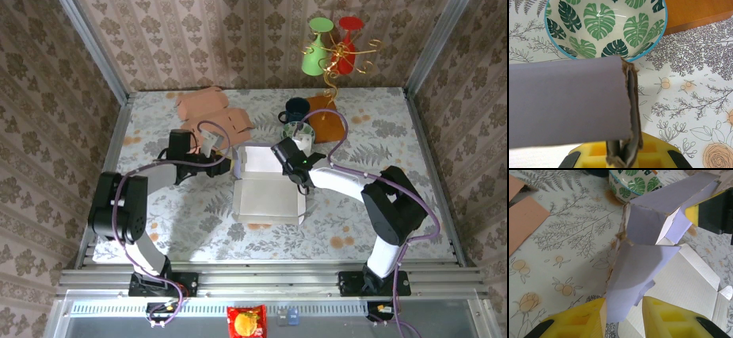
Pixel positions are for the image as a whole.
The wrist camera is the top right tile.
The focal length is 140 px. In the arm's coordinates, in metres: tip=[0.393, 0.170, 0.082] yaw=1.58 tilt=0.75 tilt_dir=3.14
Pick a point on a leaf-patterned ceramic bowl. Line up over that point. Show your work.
Leaf-patterned ceramic bowl: at (607, 28)
Where the gripper would land: (622, 133)
Offset right in the picture ≈ -0.019 m
Offset up in the picture ≈ 0.132 m
Picture right, in the arm's axes = (cos(yaw), sin(yaw)) = (cos(1.58), sin(1.58)) = (-0.009, 1.000)
Picture up, in the arm's axes = (-sin(yaw), cos(yaw)) = (-1.000, -0.009)
Move = offset right × picture right + offset up × picture up = -0.019 × (-0.009, 1.000) + 0.132 × (-1.000, -0.009) = (-0.132, -0.020) m
Target = tip + move = (0.393, 0.170) + (-0.132, -0.020) = (0.261, 0.150) m
Length of the move = √((-0.132)² + (-0.020)²) = 0.134 m
Lined up before the move (within 0.02 m)? 0.134 ≥ 0.02, so no
